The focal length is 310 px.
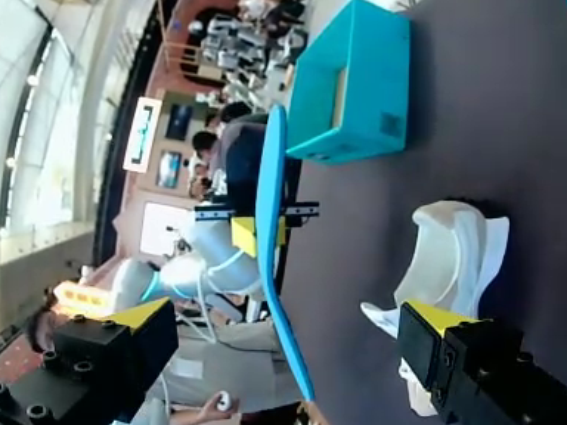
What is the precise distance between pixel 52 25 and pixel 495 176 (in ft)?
23.20

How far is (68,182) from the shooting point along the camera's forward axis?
5905mm

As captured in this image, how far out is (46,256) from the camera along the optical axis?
5.18 m

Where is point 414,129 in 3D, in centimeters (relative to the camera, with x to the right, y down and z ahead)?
(24.1, -15.1, 52.2)

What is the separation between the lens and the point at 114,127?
6.47m

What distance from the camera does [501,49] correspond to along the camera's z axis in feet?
1.04

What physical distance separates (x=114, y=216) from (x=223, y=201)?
7529 millimetres

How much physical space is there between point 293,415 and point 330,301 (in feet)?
7.97

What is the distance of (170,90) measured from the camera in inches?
261.11

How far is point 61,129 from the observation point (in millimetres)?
5254

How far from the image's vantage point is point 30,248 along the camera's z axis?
484.6 cm

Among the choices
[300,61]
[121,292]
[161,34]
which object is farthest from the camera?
[161,34]

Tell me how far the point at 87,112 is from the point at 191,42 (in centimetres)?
288.3

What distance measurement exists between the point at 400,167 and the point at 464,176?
0.543ft

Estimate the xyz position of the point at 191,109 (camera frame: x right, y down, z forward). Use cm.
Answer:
(-215.4, -235.7, 672.0)

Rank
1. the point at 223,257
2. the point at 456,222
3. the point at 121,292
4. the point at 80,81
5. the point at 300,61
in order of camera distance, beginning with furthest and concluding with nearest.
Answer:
the point at 80,81
the point at 300,61
the point at 121,292
the point at 223,257
the point at 456,222

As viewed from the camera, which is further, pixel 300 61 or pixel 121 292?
pixel 300 61

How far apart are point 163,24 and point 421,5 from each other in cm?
743.8

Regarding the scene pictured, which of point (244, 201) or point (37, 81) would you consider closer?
point (244, 201)

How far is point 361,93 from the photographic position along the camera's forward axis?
0.51 metres

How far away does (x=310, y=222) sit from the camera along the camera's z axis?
0.95m

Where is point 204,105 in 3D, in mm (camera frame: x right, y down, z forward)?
(-1844, -2463, 6754)

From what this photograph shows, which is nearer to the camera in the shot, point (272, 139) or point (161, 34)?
point (272, 139)
